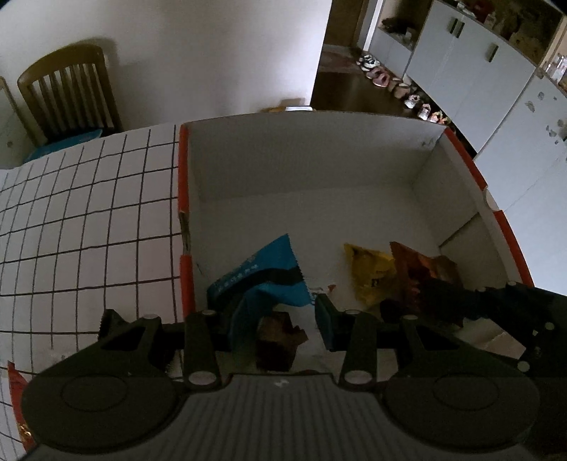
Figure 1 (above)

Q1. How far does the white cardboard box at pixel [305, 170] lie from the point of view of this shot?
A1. 26.8 cm

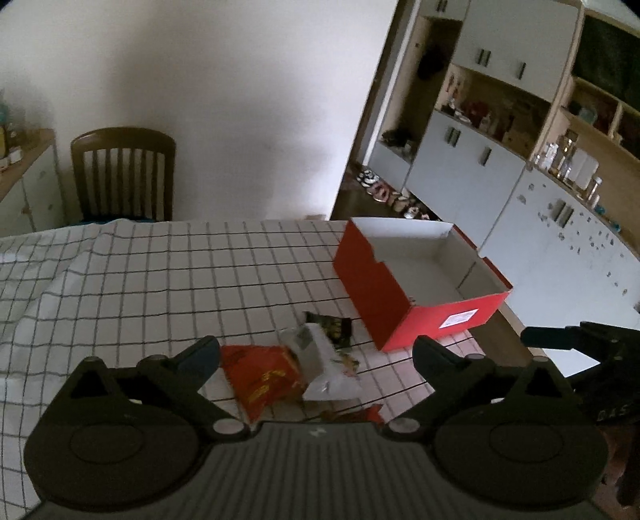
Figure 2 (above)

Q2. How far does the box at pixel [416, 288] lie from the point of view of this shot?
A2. 57.6 cm

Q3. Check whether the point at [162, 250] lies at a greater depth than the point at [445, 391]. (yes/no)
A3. Yes

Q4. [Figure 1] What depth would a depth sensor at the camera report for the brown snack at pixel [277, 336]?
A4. 19.6 cm

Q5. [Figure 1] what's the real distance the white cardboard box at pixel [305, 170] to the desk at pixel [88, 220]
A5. 25.9 cm

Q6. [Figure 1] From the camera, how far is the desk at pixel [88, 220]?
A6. 25.4 cm

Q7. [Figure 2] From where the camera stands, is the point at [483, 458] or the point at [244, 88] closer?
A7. The point at [483, 458]

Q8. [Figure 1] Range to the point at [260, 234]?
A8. 26.6 cm

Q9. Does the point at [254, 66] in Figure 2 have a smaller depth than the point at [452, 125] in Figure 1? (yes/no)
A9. Yes

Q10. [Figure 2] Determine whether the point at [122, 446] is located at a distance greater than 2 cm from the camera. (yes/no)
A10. Yes

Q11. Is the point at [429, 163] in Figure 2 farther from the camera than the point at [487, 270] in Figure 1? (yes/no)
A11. Yes

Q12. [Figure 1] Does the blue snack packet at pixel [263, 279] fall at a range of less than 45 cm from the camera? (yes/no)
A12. Yes

